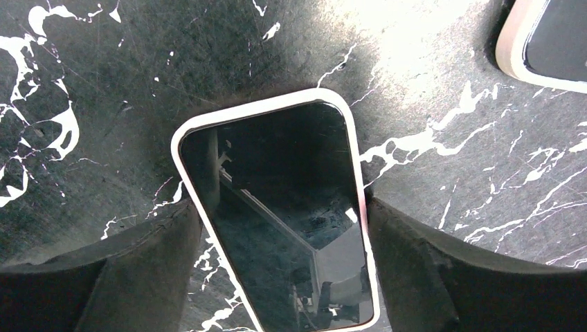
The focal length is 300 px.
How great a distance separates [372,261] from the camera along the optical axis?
15.8 centimetres

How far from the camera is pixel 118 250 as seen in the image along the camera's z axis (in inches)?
3.23

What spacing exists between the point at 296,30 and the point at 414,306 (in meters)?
0.102

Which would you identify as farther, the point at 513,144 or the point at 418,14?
the point at 513,144

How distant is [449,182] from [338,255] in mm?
66

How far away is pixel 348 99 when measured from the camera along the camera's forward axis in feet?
0.405

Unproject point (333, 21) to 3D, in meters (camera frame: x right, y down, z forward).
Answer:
(0.016, -0.054, 0.109)

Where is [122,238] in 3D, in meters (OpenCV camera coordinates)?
(-0.051, 0.022, 0.091)

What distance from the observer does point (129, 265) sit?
0.081 meters

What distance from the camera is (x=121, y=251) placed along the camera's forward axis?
0.080 metres

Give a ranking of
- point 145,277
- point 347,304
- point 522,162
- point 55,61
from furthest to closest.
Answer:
point 347,304, point 522,162, point 55,61, point 145,277

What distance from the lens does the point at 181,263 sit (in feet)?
0.396

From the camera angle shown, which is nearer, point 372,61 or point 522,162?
point 372,61

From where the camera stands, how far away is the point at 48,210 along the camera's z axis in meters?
0.152

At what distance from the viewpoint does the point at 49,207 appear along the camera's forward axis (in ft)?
0.496

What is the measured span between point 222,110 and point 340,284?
11.2cm

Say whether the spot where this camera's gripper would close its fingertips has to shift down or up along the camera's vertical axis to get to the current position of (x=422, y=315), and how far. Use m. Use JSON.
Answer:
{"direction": "down", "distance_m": 0.026}

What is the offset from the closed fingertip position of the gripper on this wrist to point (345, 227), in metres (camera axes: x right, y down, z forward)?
(0.031, 0.011, -0.003)

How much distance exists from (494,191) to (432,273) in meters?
0.093

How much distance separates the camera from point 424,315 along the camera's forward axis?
0.086 m

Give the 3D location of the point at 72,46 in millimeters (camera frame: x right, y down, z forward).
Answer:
(-82, -47, 113)

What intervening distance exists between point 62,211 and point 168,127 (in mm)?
80

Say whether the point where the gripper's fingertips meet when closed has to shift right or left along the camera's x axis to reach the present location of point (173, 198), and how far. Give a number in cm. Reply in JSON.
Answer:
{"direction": "left", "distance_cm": 5.5}

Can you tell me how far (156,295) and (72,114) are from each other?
0.282 ft

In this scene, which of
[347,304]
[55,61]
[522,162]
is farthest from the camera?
[347,304]

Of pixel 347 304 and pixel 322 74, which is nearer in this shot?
pixel 322 74

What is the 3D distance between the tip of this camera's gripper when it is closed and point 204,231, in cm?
4.6
